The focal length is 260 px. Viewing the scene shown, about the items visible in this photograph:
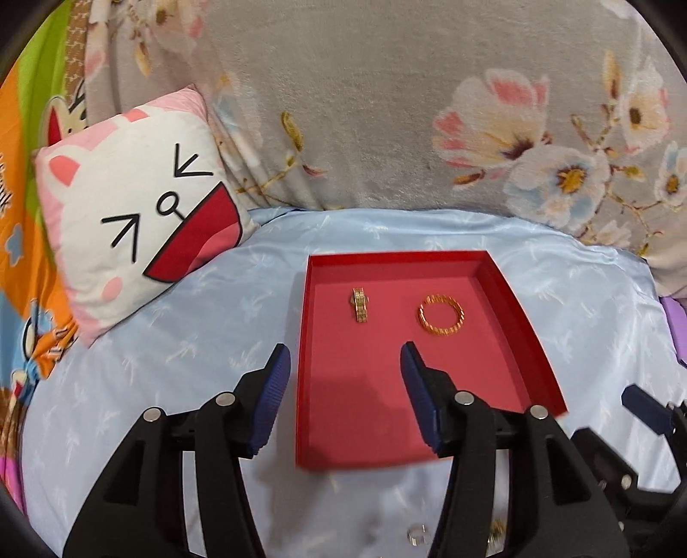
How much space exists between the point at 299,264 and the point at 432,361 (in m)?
0.218

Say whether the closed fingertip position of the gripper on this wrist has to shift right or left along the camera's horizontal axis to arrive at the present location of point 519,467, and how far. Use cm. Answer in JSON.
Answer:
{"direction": "right", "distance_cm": 5.1}

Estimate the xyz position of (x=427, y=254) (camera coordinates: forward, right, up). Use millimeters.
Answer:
(326, 107, 31)

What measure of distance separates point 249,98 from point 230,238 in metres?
0.233

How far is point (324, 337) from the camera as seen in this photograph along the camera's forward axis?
0.289m

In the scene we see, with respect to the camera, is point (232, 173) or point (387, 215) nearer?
point (387, 215)

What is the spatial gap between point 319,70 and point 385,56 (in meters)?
0.093

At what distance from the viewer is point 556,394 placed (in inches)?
6.79

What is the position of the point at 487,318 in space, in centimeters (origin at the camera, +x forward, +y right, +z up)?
(29.9, 18.3, -5.1)

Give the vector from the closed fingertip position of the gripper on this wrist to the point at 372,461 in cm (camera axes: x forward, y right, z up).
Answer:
(5.8, 2.5, -12.3)

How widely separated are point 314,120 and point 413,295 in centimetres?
29.3

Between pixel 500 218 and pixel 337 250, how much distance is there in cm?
28.6

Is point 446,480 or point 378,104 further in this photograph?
point 378,104

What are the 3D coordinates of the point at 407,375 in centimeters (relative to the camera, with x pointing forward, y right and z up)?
(10.4, 2.7, -4.1)

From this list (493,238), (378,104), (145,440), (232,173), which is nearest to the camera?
(145,440)

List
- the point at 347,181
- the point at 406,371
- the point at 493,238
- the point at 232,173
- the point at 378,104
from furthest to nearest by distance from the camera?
the point at 232,173 → the point at 347,181 → the point at 493,238 → the point at 378,104 → the point at 406,371

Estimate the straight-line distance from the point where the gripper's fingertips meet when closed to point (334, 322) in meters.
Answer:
0.174

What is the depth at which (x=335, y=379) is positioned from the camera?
250 millimetres

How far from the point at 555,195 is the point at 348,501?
526 mm

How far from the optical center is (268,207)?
49.6 cm

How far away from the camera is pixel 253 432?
6.5cm

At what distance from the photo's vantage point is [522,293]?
1.040ft

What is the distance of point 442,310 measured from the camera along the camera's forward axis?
12.22 inches

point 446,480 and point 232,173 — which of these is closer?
point 446,480

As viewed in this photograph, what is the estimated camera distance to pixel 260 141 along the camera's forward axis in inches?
15.28

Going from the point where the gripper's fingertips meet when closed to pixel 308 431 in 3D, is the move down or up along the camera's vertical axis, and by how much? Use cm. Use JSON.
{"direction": "down", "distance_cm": 10.3}

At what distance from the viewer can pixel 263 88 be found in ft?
1.023
